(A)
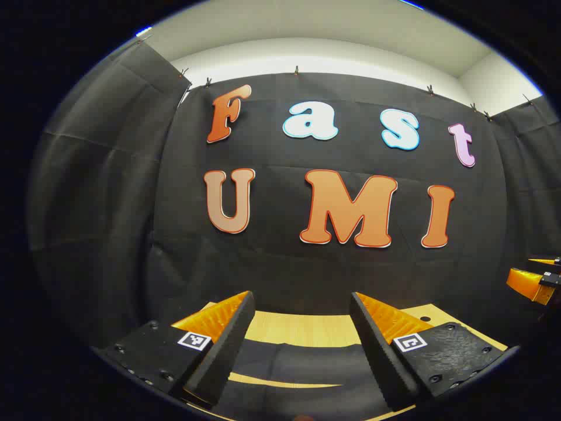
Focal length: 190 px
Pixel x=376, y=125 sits 73.1 centimetres from the camera.
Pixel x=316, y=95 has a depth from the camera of 80.7 centimetres.
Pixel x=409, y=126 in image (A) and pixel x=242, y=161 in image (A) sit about 85.9 centimetres from each other.
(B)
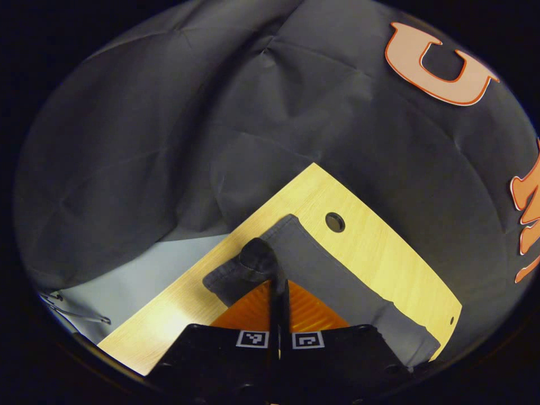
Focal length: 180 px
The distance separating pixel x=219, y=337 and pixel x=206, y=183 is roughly 68.6 centimetres.
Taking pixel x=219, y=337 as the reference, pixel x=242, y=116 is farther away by 43.8 centimetres.
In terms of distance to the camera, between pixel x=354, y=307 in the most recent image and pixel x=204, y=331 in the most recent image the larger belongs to pixel x=354, y=307 in the most recent image.
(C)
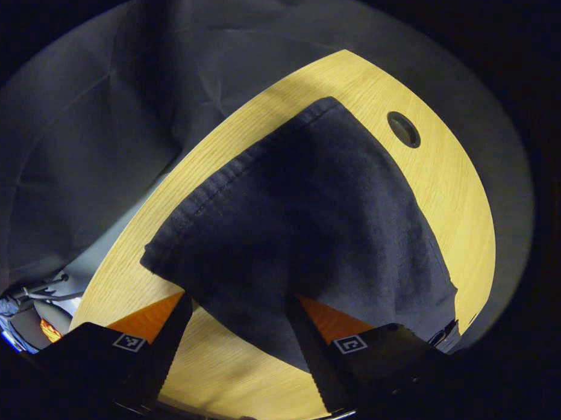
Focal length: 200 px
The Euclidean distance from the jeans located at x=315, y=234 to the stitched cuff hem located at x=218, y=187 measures 8.5 centimetres.
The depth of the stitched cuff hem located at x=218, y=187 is 13.5 centimetres.
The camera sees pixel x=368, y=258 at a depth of 16.1 centimetres.
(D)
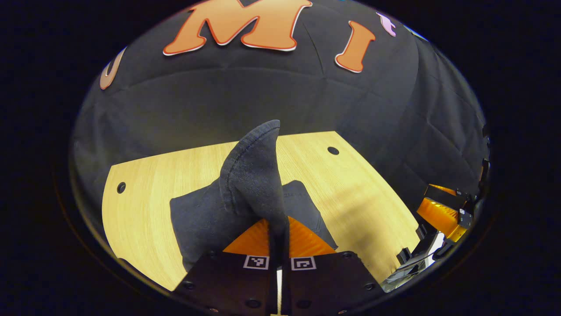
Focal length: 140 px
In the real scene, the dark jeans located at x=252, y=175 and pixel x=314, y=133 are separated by 59.0 centimetres, point to point.
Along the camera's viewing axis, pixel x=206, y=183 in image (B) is 68.5 centimetres out.
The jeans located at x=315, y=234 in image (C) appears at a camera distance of 15.1 centimetres.
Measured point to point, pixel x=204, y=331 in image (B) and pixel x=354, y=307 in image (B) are 34.0 centimetres apart.
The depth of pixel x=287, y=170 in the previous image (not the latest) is 15.0 centimetres.
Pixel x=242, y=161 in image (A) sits 83.6 centimetres from the camera.
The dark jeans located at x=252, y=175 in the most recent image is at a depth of 12.5 centimetres.
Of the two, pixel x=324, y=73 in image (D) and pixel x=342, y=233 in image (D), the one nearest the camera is pixel x=342, y=233 in image (D).
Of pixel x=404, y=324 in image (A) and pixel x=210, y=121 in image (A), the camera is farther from pixel x=210, y=121 in image (A).
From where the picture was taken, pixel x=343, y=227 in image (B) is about 38.9 centimetres away.
